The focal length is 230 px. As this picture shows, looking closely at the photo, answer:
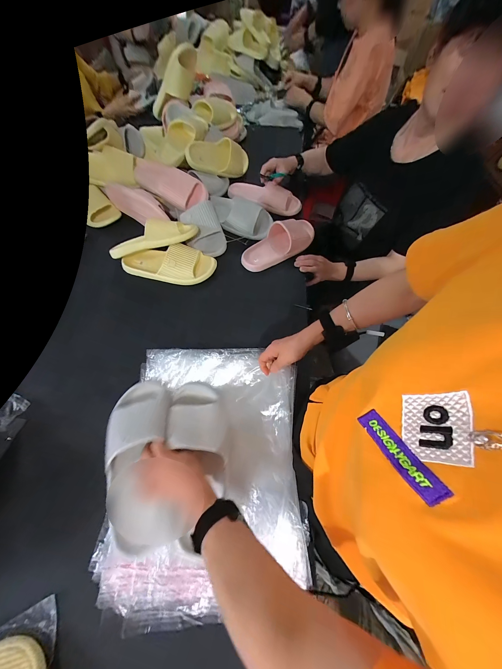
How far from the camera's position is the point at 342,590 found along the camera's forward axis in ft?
1.279

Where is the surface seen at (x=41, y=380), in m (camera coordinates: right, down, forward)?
(-0.476, 0.104, 0.523)

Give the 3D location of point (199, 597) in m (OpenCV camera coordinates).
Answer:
(-0.080, 0.404, 0.353)

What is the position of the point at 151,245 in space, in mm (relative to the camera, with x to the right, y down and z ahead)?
(-269, -241, 622)

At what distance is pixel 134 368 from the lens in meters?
0.587

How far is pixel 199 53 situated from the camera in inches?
62.71

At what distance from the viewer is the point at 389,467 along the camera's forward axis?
146mm

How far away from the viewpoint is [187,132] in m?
0.786

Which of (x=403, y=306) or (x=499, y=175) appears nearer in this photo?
(x=403, y=306)

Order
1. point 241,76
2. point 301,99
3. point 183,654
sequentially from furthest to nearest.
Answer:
point 241,76 → point 301,99 → point 183,654

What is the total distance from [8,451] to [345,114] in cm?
174.7

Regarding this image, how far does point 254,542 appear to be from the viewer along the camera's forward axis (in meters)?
0.267

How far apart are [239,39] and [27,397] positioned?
2.437m

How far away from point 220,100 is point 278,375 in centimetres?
111.9

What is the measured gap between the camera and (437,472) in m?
0.130

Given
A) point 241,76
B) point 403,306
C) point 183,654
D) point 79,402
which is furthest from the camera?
point 241,76

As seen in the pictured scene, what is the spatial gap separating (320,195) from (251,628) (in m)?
1.259

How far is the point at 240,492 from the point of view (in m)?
0.412

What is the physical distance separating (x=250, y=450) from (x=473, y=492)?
1.219 ft

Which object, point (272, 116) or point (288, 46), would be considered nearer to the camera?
point (272, 116)

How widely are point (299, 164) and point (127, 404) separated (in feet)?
3.093

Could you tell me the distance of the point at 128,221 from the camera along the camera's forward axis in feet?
2.544

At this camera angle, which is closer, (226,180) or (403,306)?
(403,306)
